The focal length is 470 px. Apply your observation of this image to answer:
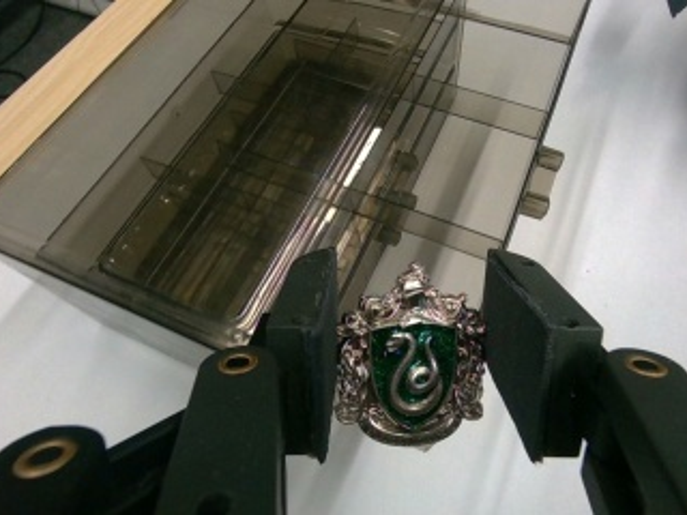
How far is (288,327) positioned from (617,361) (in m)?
0.05

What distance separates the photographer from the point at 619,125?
12.04 inches

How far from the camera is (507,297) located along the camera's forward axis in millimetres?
84

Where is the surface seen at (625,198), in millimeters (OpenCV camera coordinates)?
(176, -37, 279)

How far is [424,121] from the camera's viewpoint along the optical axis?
0.858ft

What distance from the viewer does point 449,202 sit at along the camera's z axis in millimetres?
293

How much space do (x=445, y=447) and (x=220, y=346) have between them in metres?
0.14

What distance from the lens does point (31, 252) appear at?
0.578 ft

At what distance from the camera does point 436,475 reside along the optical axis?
221 mm

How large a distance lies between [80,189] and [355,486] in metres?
0.19

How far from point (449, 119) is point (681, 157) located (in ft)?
0.50

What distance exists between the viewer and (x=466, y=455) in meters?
0.22

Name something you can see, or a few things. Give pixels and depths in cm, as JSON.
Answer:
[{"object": "small silver crest badge", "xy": [411, 359], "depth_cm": 8.4}]

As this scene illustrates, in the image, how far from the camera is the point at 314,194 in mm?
170

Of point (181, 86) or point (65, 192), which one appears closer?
point (65, 192)

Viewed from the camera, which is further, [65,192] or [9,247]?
[65,192]

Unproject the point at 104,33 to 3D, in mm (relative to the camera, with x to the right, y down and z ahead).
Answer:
(-208, -195, 416)

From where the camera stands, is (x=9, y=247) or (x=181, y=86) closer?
(x=9, y=247)
